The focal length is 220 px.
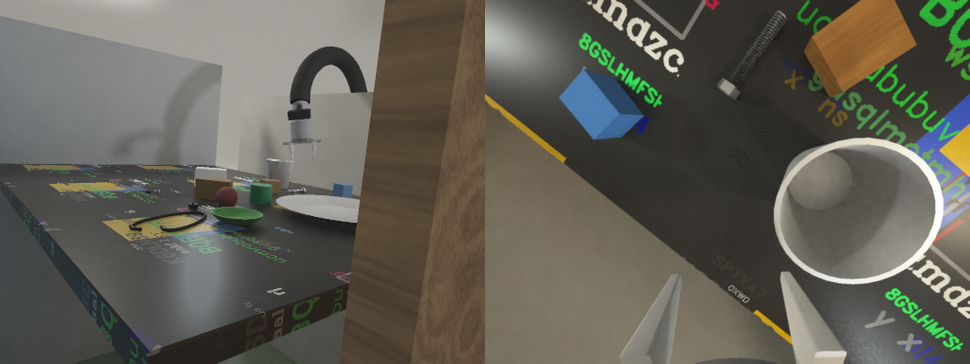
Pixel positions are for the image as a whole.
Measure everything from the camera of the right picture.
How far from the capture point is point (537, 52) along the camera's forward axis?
0.201m

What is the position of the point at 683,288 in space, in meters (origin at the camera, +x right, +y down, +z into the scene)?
(-0.078, 0.188, 0.398)

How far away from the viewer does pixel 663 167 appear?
20.9cm

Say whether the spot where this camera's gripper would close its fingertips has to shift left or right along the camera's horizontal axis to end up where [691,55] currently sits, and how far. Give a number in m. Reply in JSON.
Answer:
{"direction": "left", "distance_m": 0.031}

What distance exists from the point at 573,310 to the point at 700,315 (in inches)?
7.48

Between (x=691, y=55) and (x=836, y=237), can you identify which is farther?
(x=691, y=55)

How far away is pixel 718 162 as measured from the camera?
0.199 m

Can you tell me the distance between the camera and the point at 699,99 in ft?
0.619

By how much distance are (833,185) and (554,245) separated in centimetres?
36.1

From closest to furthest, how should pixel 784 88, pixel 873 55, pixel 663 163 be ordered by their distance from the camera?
1. pixel 873 55
2. pixel 784 88
3. pixel 663 163

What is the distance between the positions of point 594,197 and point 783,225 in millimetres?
413

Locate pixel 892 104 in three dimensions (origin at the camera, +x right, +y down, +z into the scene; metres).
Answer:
(0.123, -0.058, 0.167)

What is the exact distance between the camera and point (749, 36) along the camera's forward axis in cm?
17.1

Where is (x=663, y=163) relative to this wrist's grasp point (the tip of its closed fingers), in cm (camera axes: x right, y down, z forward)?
(-6.2, -7.1, 7.9)

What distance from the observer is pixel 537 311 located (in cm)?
24.5

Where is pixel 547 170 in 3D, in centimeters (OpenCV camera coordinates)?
(-32.5, -2.0, 40.4)

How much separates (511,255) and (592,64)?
0.815 feet

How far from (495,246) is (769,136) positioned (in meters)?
0.341

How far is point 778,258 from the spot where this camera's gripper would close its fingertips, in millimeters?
98

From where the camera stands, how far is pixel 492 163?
346 millimetres

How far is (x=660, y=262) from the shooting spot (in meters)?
0.408

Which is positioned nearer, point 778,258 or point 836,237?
point 836,237

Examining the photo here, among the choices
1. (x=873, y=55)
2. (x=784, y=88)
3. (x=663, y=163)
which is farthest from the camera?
(x=663, y=163)

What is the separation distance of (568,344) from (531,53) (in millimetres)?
292

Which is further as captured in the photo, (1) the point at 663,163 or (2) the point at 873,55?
(1) the point at 663,163

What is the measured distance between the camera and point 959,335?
20.4 centimetres
